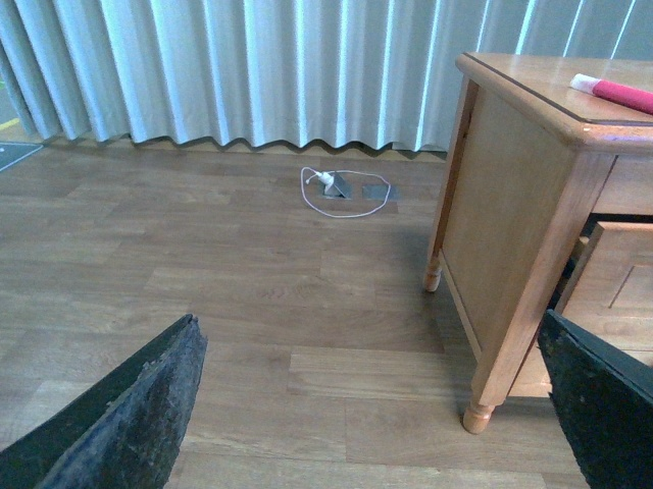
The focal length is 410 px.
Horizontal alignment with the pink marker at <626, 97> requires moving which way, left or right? right
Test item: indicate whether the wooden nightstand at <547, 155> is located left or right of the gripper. right
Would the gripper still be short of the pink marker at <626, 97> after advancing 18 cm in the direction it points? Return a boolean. true
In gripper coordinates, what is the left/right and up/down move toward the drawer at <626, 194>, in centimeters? right: 29.0 cm and down: 8.5 cm
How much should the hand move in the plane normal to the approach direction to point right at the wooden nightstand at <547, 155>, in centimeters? right: 22.5 cm and down: 6.0 cm
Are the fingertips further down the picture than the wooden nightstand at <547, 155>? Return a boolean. true
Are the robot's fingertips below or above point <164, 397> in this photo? above
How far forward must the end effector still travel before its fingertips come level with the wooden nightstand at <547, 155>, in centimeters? 34.2 cm
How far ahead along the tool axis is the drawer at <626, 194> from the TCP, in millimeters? 296 mm
